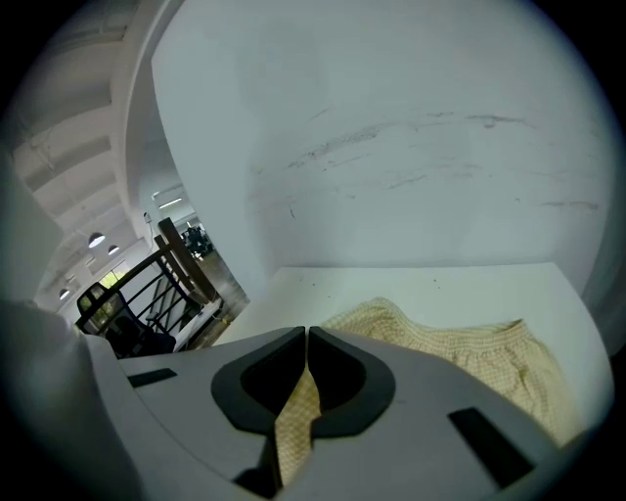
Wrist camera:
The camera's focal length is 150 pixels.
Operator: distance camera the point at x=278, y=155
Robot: Approximately 30.1 cm.
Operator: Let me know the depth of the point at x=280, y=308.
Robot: Somewhere near 33.0 cm.
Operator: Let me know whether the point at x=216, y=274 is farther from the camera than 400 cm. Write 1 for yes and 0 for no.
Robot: 0
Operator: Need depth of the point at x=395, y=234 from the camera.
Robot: Depth: 28.3 cm.
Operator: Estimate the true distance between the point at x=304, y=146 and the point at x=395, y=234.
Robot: roughly 26.4 cm
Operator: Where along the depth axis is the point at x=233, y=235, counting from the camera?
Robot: Somewhere near 53.8 cm.
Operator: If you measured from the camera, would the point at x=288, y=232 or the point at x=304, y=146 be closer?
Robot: Going with the point at x=304, y=146.
